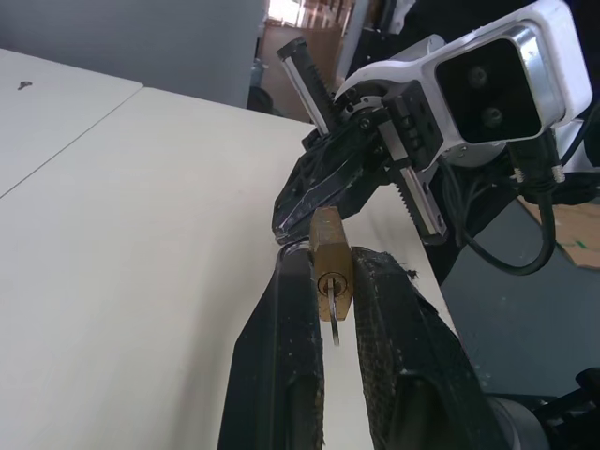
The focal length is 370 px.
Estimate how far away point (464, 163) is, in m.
0.287
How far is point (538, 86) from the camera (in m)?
0.128
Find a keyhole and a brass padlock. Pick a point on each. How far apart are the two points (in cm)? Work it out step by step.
Keyhole: at (331, 280), depth ≈ 9.7 cm
Brass padlock: at (328, 254), depth ≈ 9.5 cm
Offset across the image ≈ 0.7 cm
Depth offset = 9.7 - 9.5 = 0.2 cm
Total distance = √(offset across the image² + depth offset²) = √(0.7² + 0.2²) = 0.7 cm
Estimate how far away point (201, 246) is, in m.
0.309
